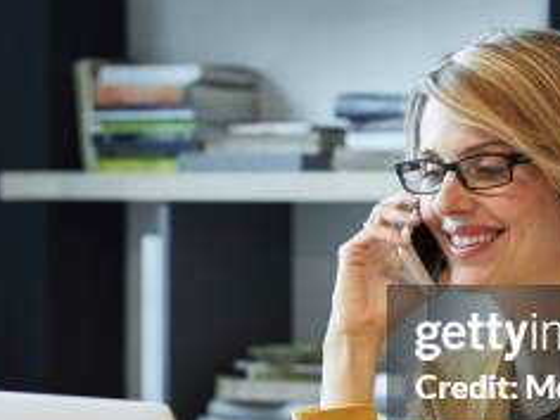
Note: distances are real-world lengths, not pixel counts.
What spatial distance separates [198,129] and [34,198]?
0.34 metres

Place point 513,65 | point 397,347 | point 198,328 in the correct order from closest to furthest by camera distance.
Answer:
1. point 513,65
2. point 397,347
3. point 198,328

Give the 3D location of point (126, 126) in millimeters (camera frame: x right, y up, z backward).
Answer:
(-274, 149, -4430)

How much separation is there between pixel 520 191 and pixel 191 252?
1937 millimetres

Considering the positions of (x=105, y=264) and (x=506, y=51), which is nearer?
(x=506, y=51)

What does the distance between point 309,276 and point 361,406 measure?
6.71 ft

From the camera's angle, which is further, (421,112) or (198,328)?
(198,328)

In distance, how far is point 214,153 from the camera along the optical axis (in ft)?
14.1

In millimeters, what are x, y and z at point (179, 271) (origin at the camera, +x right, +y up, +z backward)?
(-177, -108, -4347)

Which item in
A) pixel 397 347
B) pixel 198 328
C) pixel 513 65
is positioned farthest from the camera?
pixel 198 328

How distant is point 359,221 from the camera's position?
175 inches

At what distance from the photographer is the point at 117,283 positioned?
15.3ft

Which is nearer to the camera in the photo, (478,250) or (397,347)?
(478,250)

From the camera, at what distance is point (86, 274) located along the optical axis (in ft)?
15.1

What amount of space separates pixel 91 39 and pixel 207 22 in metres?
0.22

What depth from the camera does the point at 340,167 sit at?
4.15 meters

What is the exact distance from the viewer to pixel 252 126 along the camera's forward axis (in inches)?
168

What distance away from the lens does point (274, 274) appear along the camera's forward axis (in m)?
4.52

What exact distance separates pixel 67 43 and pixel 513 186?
218cm

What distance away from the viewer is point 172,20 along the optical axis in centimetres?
468

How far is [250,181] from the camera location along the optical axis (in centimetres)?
418

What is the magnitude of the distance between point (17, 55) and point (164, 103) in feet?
1.12

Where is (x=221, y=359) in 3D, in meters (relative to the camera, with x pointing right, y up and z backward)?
(-0.10, -0.27, -4.43)
